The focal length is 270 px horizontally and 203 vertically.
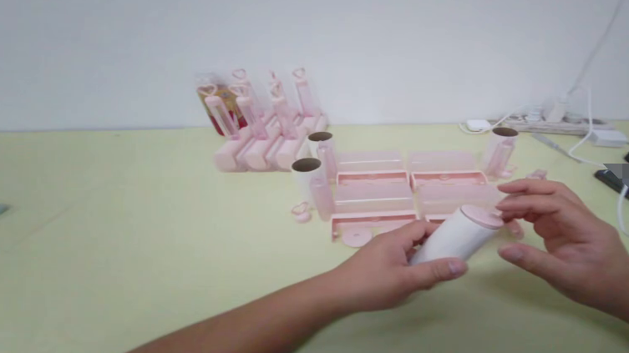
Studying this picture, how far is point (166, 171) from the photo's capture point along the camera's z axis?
0.584 meters

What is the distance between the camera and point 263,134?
544mm

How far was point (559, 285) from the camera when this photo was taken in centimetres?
17.3

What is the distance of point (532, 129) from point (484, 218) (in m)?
0.481

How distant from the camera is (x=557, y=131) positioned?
0.499 metres

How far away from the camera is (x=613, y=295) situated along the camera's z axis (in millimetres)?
163

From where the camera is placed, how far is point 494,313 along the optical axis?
10.06 inches

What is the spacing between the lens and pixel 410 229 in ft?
0.873

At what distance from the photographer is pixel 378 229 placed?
36.5 centimetres

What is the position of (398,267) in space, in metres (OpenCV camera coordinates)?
(0.075, 0.107, 0.240)

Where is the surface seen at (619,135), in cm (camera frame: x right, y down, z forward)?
(61.2, -10.8, 42.7)

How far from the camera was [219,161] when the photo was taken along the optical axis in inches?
21.23

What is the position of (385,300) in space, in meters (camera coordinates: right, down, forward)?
(0.061, 0.138, 0.231)
